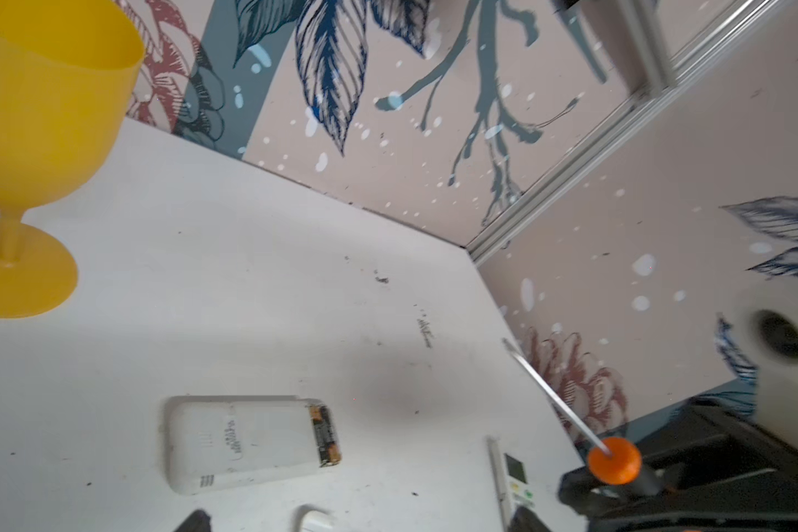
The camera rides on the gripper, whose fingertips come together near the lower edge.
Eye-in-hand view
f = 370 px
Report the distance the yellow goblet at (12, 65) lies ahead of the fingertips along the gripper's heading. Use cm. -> 9 cm
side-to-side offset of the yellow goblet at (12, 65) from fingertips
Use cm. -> left 12 cm
